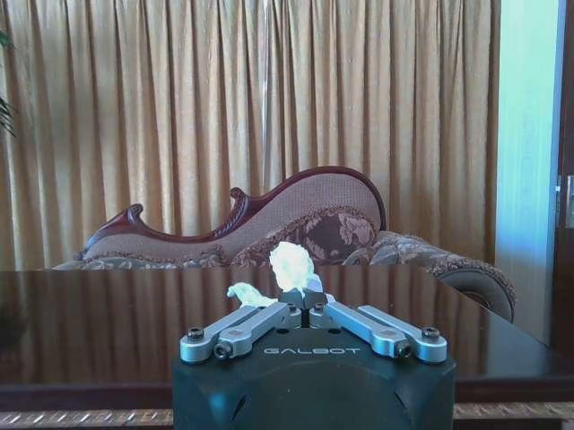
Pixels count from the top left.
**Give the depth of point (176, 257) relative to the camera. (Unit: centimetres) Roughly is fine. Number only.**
179

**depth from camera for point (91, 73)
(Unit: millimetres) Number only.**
2375

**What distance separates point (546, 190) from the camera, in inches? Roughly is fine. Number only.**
66

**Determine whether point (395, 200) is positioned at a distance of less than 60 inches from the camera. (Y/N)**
N.

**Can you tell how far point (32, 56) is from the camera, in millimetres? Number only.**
2350

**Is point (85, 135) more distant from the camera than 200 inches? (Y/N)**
N.

